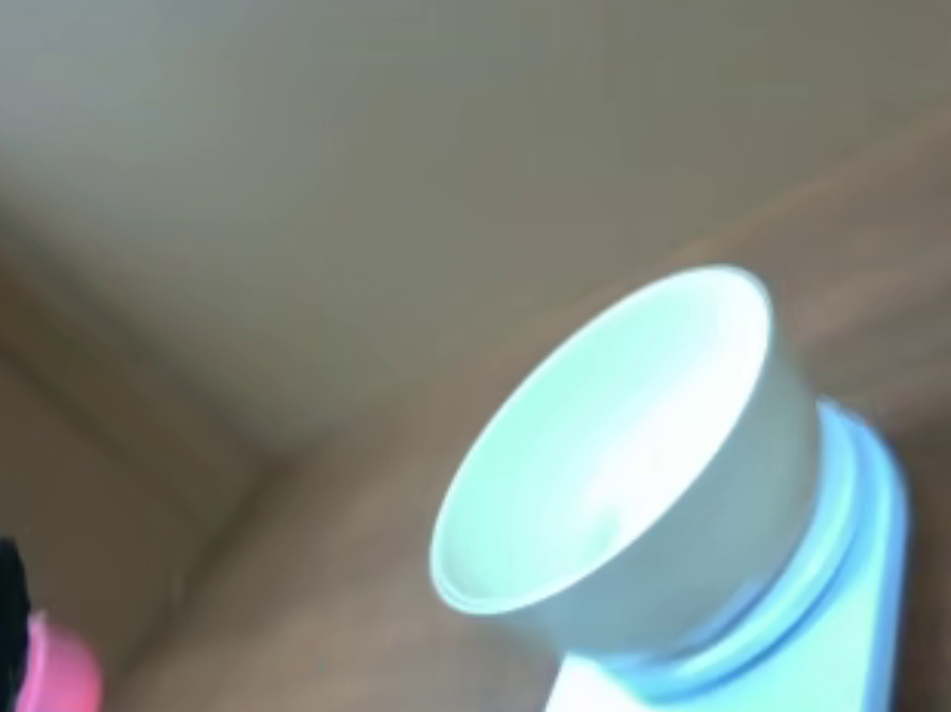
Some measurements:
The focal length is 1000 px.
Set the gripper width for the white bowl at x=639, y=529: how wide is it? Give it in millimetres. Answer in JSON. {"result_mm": 133}
